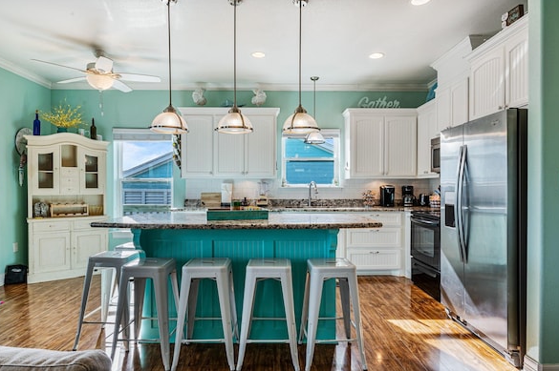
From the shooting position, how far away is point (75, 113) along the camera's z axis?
5365mm

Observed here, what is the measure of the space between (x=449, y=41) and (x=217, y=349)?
12.4ft

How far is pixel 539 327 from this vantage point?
87.0 inches

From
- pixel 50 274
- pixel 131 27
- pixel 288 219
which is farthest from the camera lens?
pixel 50 274

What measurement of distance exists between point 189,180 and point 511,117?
4.28 meters

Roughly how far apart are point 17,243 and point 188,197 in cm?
227

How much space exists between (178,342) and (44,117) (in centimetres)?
405

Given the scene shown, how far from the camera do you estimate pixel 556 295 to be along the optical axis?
2.21 meters

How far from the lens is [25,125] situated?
481cm

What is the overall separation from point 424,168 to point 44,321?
4.75 m

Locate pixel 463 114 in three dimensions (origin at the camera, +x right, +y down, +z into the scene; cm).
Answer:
(194, -74, 372)

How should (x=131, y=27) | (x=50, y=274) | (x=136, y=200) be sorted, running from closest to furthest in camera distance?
(x=131, y=27)
(x=50, y=274)
(x=136, y=200)

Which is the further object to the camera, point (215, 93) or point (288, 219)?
point (215, 93)

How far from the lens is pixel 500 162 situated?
247cm

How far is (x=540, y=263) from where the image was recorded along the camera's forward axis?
221cm

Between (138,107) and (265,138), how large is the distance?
2.04 meters

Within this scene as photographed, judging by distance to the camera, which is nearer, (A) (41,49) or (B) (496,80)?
(B) (496,80)

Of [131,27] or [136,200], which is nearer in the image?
[131,27]

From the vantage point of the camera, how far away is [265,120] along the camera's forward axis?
204 inches

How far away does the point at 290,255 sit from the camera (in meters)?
2.73

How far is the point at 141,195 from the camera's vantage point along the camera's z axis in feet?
17.9

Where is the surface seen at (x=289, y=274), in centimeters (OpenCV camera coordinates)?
(6, 58, 230)

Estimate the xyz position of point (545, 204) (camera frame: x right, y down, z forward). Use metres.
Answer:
(1.66, 0.12, 2.21)
